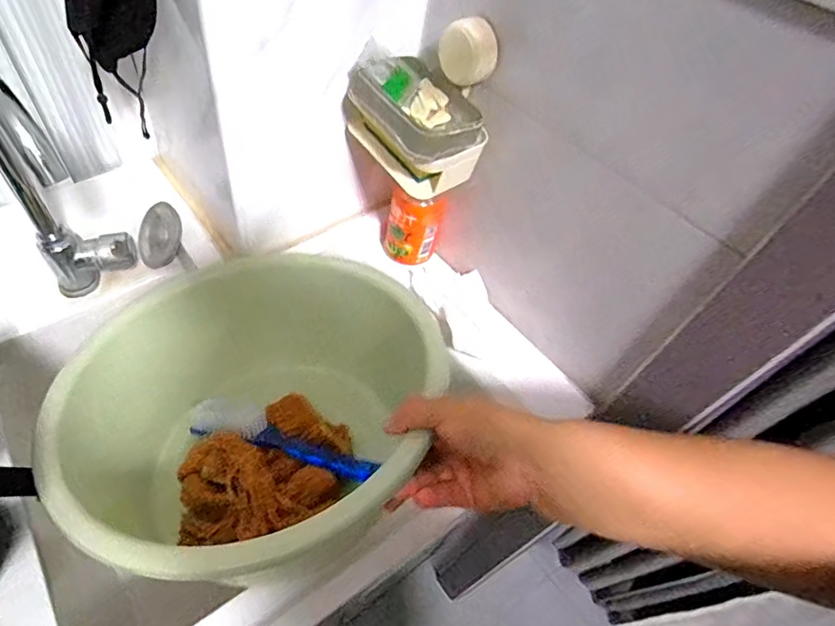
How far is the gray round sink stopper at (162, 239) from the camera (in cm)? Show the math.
Edges: (162, 201), (158, 269)
Physical size: about 8.8 cm
Size in the image = sqrt((162 - 158)^2 + (269 - 201)^2) = 68 px
Focal length: about 510 px
Distance = focal length * physical size / size in the image = 510 * 8.8 / 68 = 66.0 cm
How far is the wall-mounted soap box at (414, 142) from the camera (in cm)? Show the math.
Edges: (355, 66), (468, 179)
Physical size: about 16.3 cm
Size in the image = sqrt((468 - 355)^2 + (179 - 66)^2) = 160 px
Distance = focal length * physical size / size in the image = 510 * 16.3 / 160 = 52.0 cm
